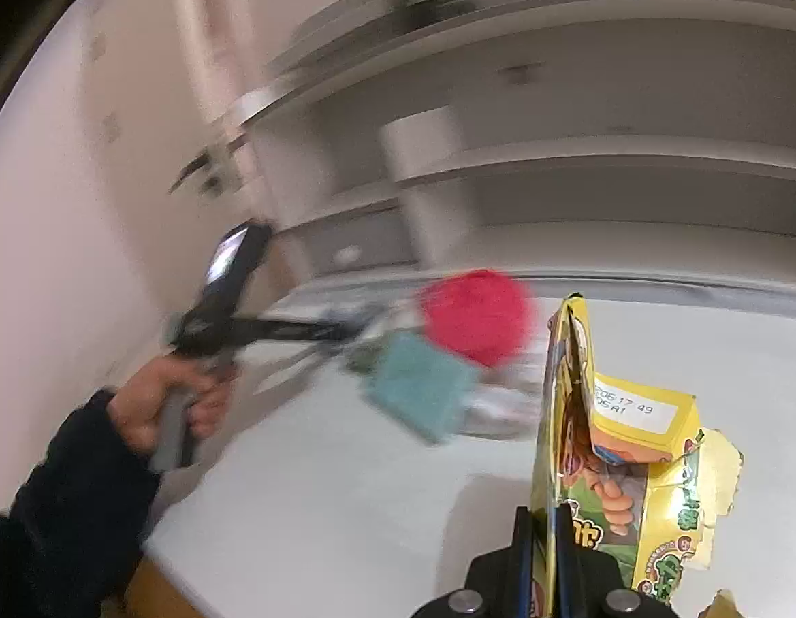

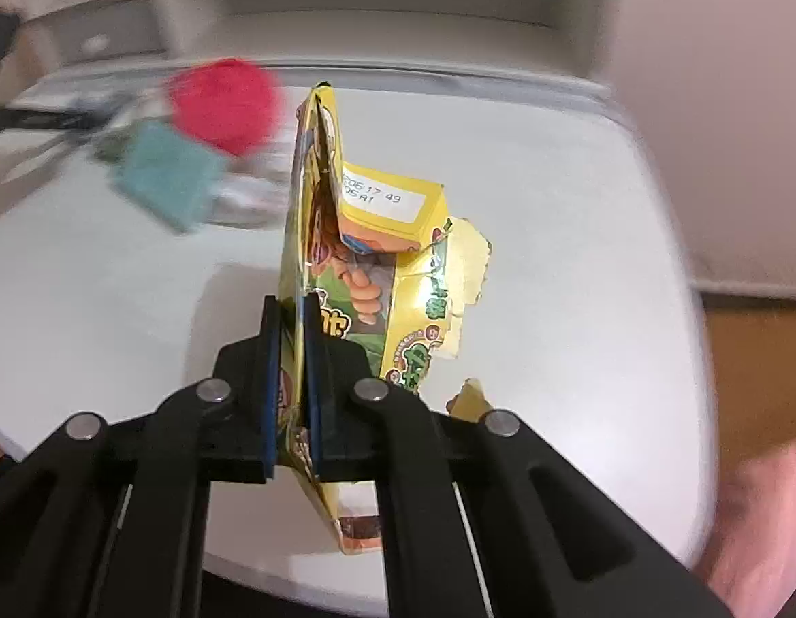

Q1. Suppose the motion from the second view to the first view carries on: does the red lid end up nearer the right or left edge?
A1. right

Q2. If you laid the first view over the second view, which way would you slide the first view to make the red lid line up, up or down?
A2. up

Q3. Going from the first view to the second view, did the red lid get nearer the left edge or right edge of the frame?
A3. left edge

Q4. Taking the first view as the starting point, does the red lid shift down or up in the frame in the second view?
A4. up

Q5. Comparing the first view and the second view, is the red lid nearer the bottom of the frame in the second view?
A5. no

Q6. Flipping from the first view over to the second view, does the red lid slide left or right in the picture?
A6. left

